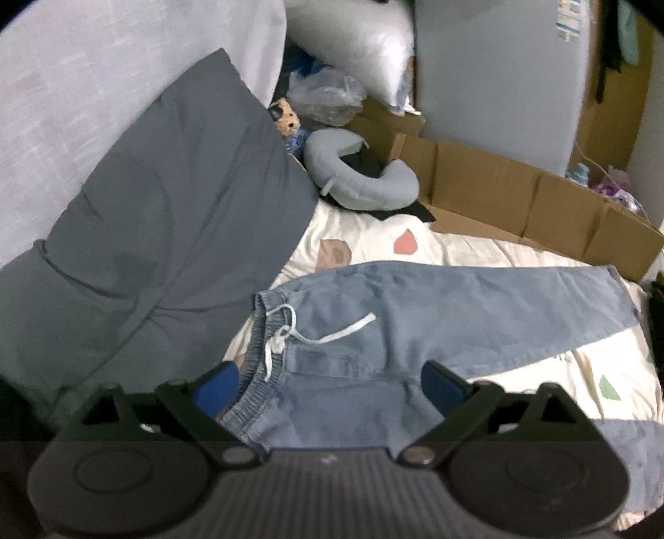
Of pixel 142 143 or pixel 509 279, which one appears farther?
pixel 509 279

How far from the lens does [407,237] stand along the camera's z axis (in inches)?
25.51

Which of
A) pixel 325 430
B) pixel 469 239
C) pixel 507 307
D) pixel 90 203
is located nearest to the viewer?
pixel 90 203

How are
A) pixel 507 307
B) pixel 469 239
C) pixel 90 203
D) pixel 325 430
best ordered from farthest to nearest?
1. pixel 469 239
2. pixel 507 307
3. pixel 325 430
4. pixel 90 203

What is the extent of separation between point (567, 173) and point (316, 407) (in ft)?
2.928

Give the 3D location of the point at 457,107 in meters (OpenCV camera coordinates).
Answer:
(0.366, -0.515, 0.692)

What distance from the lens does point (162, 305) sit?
1.426ft

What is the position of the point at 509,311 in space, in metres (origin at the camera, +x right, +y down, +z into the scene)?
(0.375, 0.043, 0.553)

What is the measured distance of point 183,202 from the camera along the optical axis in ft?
1.414

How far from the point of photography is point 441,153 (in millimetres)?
691

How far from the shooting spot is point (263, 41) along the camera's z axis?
0.508 meters

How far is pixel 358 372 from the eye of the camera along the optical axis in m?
0.503

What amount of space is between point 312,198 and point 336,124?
0.233 metres

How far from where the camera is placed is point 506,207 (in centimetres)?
69.8

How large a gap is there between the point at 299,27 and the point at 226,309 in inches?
29.30

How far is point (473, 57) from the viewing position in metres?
0.558

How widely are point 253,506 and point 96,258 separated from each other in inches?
16.34

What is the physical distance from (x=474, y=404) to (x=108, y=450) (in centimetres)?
10.0

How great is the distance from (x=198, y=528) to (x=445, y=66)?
0.933m

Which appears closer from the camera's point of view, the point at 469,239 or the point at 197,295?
the point at 197,295

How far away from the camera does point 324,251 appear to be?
0.653 meters

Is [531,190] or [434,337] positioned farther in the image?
[531,190]

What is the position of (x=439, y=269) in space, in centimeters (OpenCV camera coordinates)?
(23.7, -4.5, 61.8)
